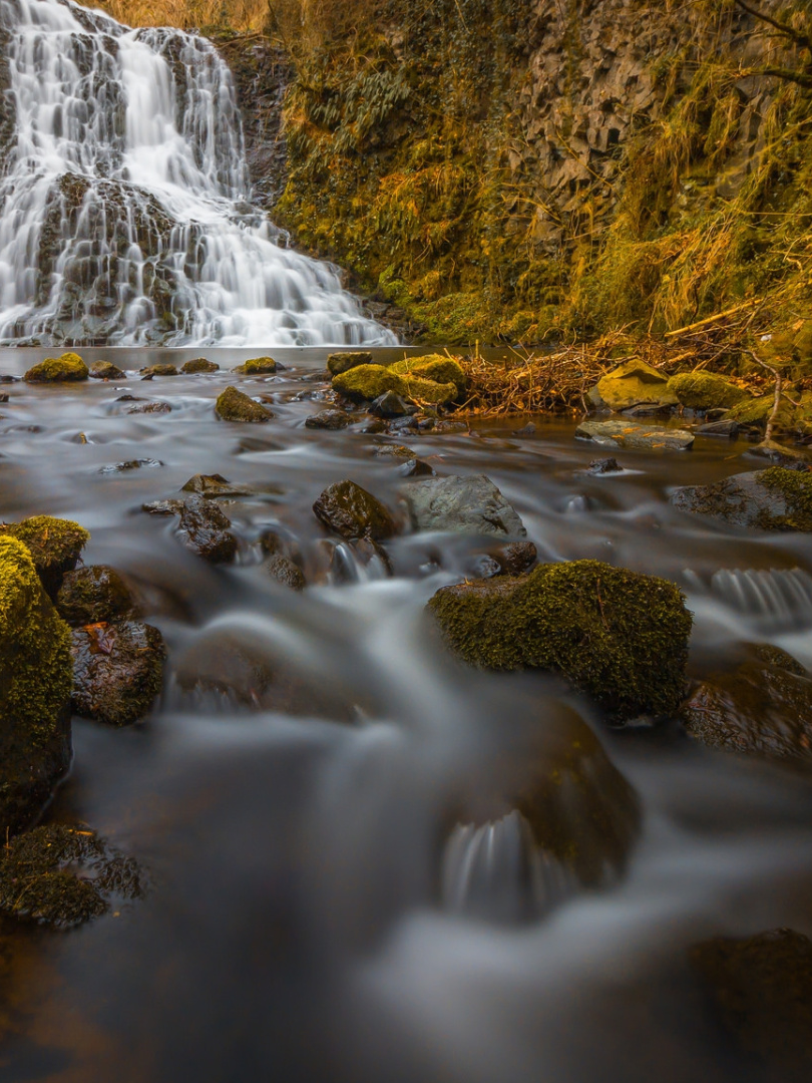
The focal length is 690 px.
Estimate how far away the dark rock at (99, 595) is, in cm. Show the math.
Edge pixels: (55, 599), (133, 600)
True size ≈ 33.2 cm
Apparent size = √((133 − 55)² + (600 − 599)²) = 78 px
Depth = focal length × true size / apparent size = 690 × 33.2 / 78 = 293.7 cm
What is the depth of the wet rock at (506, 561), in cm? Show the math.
Edge pixels: (477, 560), (538, 556)
True size ≈ 32.7 cm
Apparent size = √((538 − 477)² + (560 − 556)²) = 61 px
Depth = focal length × true size / apparent size = 690 × 32.7 / 61 = 369.9 cm
